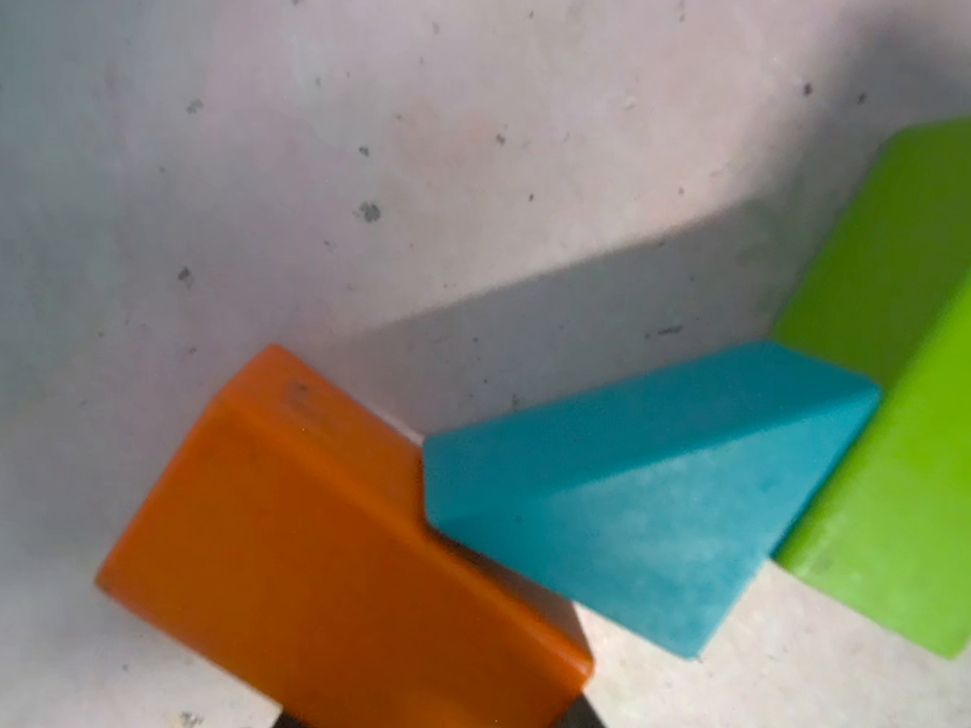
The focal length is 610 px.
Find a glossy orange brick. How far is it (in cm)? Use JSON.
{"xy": [420, 696], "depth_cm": 7.9}
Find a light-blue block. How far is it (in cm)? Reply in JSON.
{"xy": [632, 492], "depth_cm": 7.5}
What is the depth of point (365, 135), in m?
0.091
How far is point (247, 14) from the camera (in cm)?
8.7
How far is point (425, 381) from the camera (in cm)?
9.9
